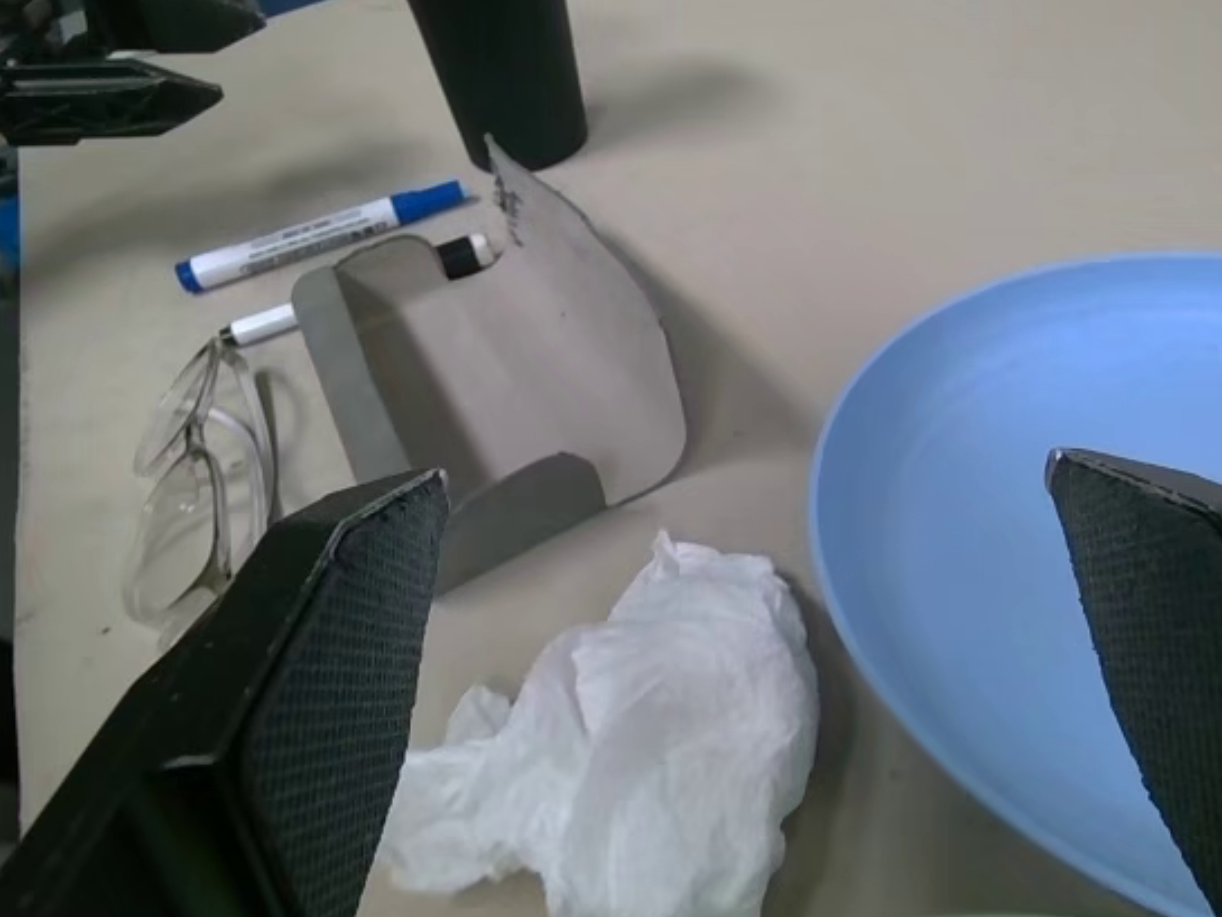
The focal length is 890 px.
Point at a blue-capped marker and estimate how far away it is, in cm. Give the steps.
Pixel: (227, 263)
Opposite edges: (178, 280), (462, 189)
Apparent span = √((462 − 178)² + (280 − 189)²) = 298 px
Actual span ≈ 12.9 cm
Distance from the camera = focal length × actual span / apparent span = 890 × 12.9 / 298 = 38.5 cm
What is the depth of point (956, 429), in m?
0.247
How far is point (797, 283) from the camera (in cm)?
32.2
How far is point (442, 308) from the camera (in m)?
0.348
